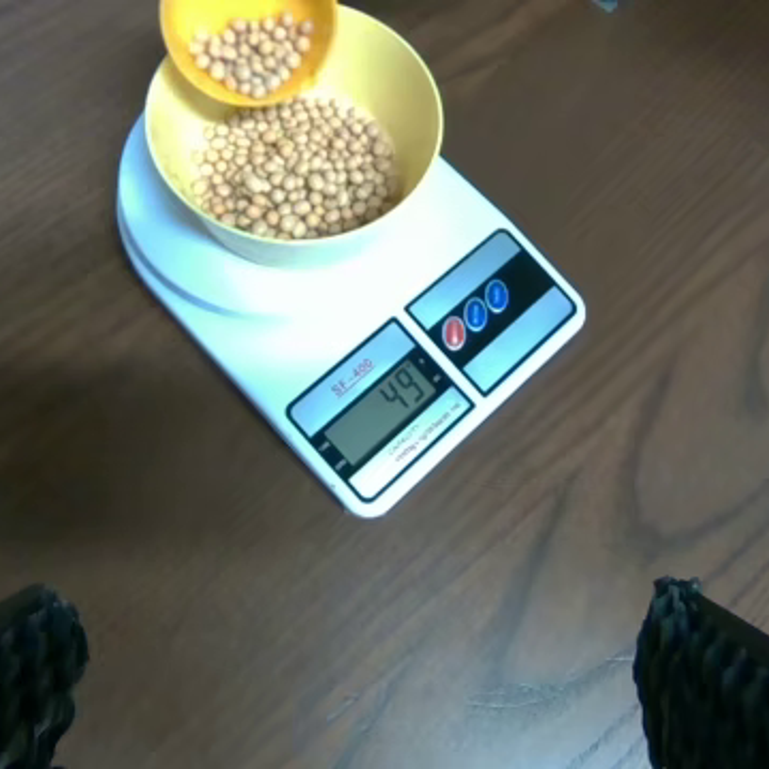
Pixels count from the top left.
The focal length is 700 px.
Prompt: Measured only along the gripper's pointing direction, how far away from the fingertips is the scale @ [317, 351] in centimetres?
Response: approx. 21.8 cm

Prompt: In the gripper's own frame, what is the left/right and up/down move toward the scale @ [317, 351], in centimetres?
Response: 2.2 cm to the left; 5.3 cm down

